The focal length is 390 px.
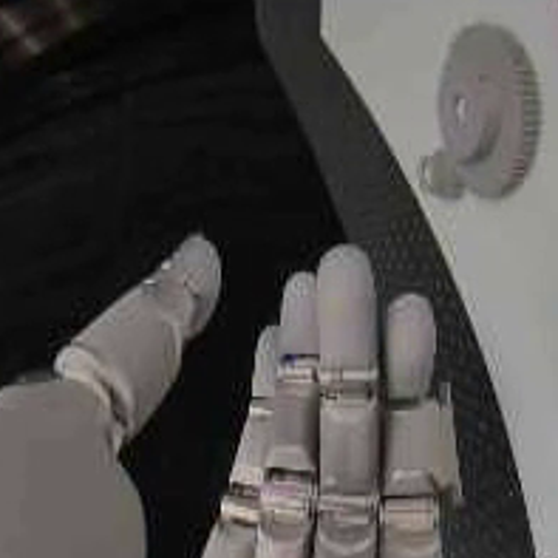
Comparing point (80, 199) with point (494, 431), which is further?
point (80, 199)

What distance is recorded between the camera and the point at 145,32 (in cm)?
118.1

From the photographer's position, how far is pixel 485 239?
0.179 m

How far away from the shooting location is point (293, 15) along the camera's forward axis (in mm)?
378

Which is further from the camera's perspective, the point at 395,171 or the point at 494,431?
the point at 395,171

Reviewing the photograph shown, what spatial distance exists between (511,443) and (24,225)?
3.713ft

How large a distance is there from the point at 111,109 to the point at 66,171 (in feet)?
0.784

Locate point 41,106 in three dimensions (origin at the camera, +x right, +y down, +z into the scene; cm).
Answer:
(-78.3, -54.0, 118.0)

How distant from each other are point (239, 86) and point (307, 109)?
82.3 centimetres

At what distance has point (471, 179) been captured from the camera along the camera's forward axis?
0.166 metres

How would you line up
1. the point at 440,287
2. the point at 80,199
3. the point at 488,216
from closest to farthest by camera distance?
the point at 488,216, the point at 440,287, the point at 80,199

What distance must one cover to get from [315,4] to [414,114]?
0.154 m

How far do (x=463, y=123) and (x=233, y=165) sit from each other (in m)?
0.869

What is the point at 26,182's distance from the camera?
1024mm

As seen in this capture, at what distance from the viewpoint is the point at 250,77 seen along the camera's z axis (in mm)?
1160

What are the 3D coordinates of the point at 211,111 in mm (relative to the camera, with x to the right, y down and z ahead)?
(-177, -393, 1109)

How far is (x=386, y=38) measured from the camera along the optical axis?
0.750 ft

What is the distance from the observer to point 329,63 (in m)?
0.324

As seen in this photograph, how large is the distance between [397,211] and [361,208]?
0.205 feet

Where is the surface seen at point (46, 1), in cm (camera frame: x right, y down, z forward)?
(-62.9, -73.2, 97.4)

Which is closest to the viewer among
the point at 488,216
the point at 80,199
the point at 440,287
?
the point at 488,216

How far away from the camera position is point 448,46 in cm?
17.7
